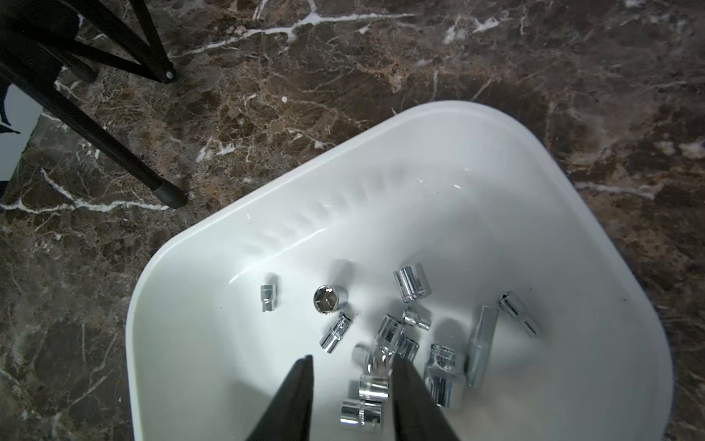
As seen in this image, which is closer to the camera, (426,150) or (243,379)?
(426,150)

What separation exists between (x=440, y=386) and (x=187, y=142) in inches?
11.74

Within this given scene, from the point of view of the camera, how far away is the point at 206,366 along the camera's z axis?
17.0cm

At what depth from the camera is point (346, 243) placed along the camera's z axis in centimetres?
18.6

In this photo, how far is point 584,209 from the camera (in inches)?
4.05

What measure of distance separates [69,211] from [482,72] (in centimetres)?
43.3

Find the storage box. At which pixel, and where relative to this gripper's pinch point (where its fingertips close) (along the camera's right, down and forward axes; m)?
[381,198], offset (0.023, -0.070, 0.090)

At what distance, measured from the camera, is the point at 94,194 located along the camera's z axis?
0.268 metres

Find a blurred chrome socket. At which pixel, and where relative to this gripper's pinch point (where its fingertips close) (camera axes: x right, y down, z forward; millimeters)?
(376,359), offset (18, 35, 75)

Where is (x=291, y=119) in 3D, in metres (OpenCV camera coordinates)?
(-0.053, -0.092, 0.229)

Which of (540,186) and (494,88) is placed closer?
(540,186)

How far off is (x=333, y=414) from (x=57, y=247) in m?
0.333

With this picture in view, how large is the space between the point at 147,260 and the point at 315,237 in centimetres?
17.2

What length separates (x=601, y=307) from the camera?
0.347 feet

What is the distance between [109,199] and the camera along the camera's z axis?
26.1 centimetres

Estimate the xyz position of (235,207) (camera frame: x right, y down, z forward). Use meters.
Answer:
(-0.068, -0.010, 0.148)

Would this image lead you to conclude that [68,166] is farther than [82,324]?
Yes

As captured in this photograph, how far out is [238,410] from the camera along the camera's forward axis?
0.179 meters

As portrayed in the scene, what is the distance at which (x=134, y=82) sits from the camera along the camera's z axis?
0.289 metres
